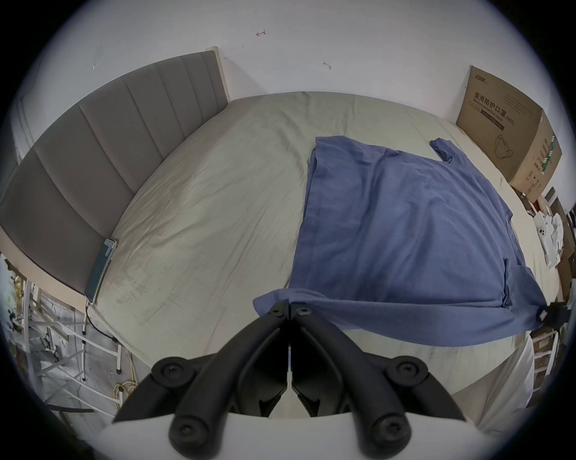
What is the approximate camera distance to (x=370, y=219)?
229mm

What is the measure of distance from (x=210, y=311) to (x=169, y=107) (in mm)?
668

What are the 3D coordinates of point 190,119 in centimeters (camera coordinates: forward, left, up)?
(52.6, 39.9, 45.4)

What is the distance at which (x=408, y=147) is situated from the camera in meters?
0.361

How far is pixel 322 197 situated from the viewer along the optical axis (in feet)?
0.849

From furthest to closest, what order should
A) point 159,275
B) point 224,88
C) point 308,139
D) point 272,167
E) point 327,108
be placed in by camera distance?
point 224,88, point 327,108, point 308,139, point 272,167, point 159,275

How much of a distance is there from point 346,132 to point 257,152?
25.0 cm

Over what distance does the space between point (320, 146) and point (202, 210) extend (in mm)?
267

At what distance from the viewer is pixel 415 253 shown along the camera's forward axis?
194 millimetres

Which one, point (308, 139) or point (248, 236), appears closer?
point (248, 236)

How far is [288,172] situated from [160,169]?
0.413 meters

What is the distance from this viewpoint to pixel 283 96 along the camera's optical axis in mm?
685

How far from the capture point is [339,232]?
0.225 m

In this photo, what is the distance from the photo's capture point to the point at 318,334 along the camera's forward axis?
6.9cm

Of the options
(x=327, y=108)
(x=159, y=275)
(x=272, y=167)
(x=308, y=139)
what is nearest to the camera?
(x=159, y=275)

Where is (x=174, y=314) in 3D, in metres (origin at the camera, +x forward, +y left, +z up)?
(0.181, 0.155, -0.115)

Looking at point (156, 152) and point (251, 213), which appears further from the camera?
point (156, 152)

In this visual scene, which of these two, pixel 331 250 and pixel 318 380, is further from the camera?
pixel 331 250

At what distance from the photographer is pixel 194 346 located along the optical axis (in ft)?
0.519

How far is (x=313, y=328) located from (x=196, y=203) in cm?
30.7

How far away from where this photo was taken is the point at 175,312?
18.3cm

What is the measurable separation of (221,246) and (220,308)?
9.1cm

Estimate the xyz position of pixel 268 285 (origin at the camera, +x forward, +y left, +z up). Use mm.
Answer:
(199, 23, -66)
